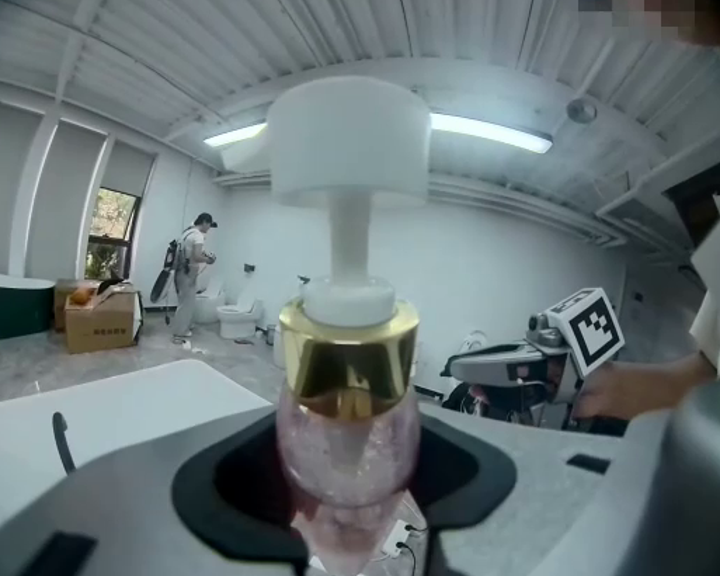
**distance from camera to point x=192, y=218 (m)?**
3.315 m.

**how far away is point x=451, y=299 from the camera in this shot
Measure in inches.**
106.8 in.

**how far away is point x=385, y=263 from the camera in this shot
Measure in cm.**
297.6 cm.

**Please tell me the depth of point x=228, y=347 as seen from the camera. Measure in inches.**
101.0 in.

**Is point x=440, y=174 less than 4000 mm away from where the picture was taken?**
Yes.

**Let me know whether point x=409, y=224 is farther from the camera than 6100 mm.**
No.

